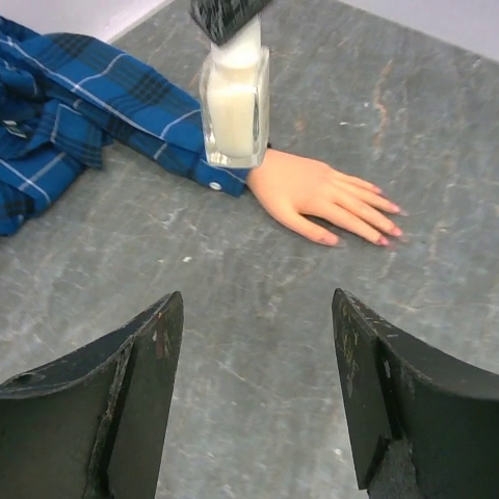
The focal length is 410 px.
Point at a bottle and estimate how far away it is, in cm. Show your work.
Location: (234, 70)
Endpoints: (234, 35), (234, 167)
Apparent span = 167 - 35 = 132 px
True span ≈ 4.5 cm
Depth = focal length · true span / apparent span = 410 · 4.5 / 132 = 14.0 cm
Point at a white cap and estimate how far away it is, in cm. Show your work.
Location: (241, 51)
Endpoints: (218, 64), (260, 36)
Apparent span = √((260 - 218)² + (64 - 36)²) = 50 px
True span ≈ 1.6 cm
Depth = focal length · true span / apparent span = 410 · 1.6 / 50 = 13.1 cm
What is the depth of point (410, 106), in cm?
53.5
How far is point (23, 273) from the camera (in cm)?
43.2
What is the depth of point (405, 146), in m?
0.502
